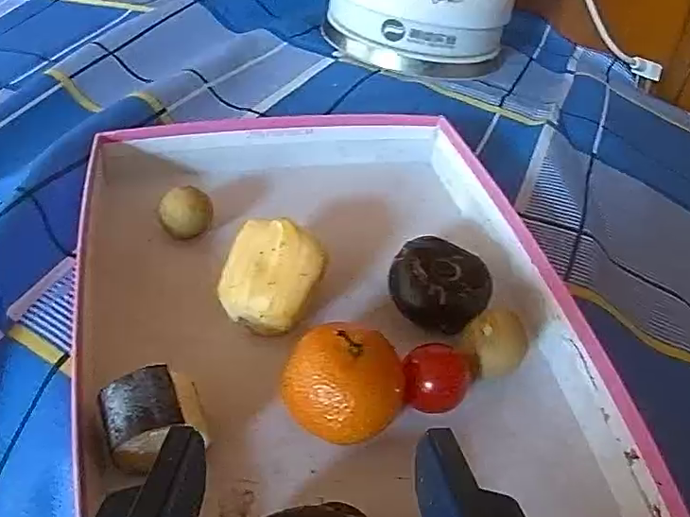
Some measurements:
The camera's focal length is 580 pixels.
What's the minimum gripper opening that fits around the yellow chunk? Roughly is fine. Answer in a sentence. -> The estimated width of the yellow chunk is 4 cm.
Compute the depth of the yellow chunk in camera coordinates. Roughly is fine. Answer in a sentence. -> The yellow chunk sits 22 cm from the camera.
